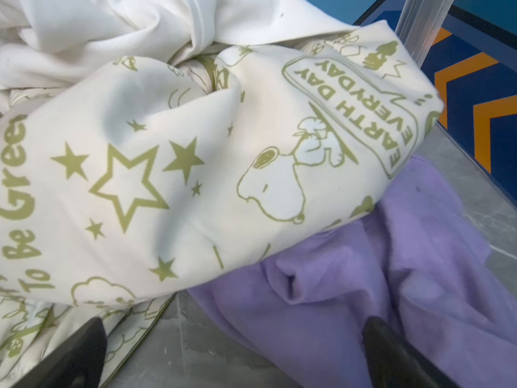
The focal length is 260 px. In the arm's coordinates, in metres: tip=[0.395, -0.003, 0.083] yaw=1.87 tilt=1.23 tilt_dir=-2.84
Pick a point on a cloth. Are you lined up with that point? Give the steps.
Cloth: at (398, 266)
Spot straight below the gripper: (234, 372)
Offset right in the image: about 0.087 m
Offset up in the image: about 0.034 m
Image right, in the arm's axes = (cos(yaw), sin(yaw)) = (cos(1.87), sin(1.87)) = (-0.295, 0.956)
Image up, in the arm's axes = (-sin(yaw), cos(yaw)) = (-0.956, -0.295)
Move = offset right * image right + offset up * image up = 0.087 * (-0.295, 0.956) + 0.034 * (-0.956, -0.295) = (-0.058, 0.073) m
New position = tip + move = (0.395, -0.003) + (-0.058, 0.073) = (0.337, 0.070) m
Distance to move = sqrt((-0.058)^2 + 0.073^2) = 0.093 m
Lined up (within 0.02 m)? 0.093 >= 0.02, so no
